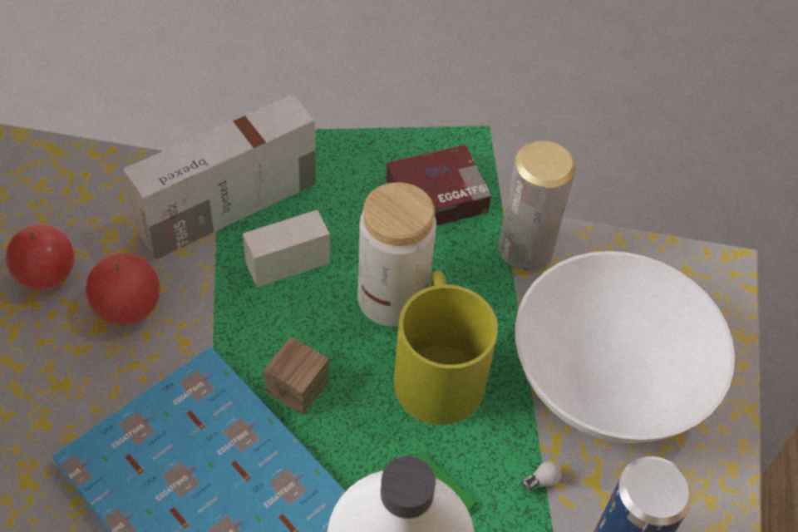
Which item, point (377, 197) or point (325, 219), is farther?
point (325, 219)

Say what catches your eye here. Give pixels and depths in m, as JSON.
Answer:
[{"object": "bulb", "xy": [543, 476], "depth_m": 0.937}, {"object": "can", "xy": [536, 204], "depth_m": 0.992}]

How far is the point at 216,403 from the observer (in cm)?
96.3

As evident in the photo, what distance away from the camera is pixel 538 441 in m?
0.974

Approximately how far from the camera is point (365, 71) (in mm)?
2255

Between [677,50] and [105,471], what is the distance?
1.742m

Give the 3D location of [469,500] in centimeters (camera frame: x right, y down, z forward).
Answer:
(5.8, 19.4, 93.3)

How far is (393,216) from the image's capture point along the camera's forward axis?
93.4 centimetres

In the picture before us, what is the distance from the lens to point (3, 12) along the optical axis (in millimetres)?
2303

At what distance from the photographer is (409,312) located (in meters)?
0.945

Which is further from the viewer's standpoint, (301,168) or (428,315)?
(301,168)

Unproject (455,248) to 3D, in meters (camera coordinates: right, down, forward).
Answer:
(0.054, -0.017, 1.090)

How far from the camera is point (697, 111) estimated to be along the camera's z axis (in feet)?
7.330

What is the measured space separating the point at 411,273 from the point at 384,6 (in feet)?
4.950

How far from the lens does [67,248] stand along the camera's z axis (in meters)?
1.019

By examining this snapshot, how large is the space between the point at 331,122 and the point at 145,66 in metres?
0.394

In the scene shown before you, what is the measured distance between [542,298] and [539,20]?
147.4cm

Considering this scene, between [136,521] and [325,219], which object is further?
[325,219]
